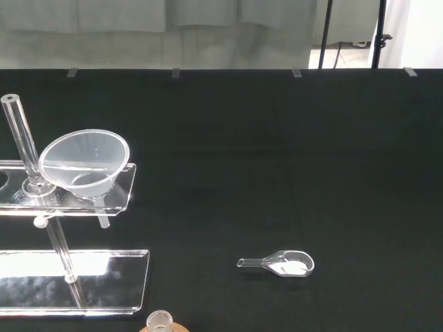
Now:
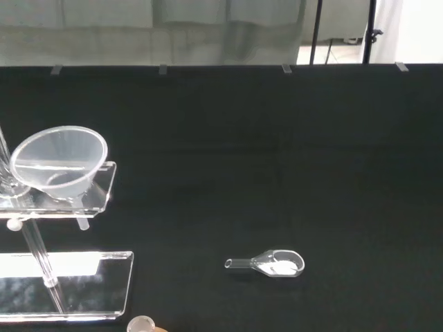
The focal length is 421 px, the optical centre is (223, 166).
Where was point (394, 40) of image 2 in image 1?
[402, 44]
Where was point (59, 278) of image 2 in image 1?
[78, 276]
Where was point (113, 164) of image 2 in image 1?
[133, 165]
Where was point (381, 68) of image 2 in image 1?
[389, 73]
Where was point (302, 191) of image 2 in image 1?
[311, 193]
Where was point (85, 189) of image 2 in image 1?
[108, 189]
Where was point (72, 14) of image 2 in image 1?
[86, 18]
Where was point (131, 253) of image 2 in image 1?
[147, 251]
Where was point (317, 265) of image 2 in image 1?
[326, 265]
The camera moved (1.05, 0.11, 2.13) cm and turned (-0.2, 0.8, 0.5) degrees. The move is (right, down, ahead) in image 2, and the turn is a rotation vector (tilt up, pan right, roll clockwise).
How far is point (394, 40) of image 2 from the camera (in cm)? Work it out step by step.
Match in image 1: (402, 44)
Lens distortion: small
Corrected for the turn = (402, 44) rotated by (0.2, -0.8, -0.5) degrees = (394, 42)
Shift in y = 42 − 40 = 2 px, too small to triangulate
Depth ≈ 131.0 cm
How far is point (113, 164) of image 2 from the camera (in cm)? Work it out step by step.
Match in image 1: (133, 165)
Lens distortion: small
Corrected for the turn = (133, 165) rotated by (0.2, -0.8, -0.5) degrees = (127, 164)
Shift in x = 127 − 113 = 14 px
Pixels from centre = 127 − 223 = -96 px
Depth = (focal length × move right − pixels from centre × move ahead) ÷ shift = (421 × 1.05 − (-96) × 2.13) ÷ 14 = (442.05 − (-204.48)) ÷ 14 = 646.53 ÷ 14 = 46.2 cm
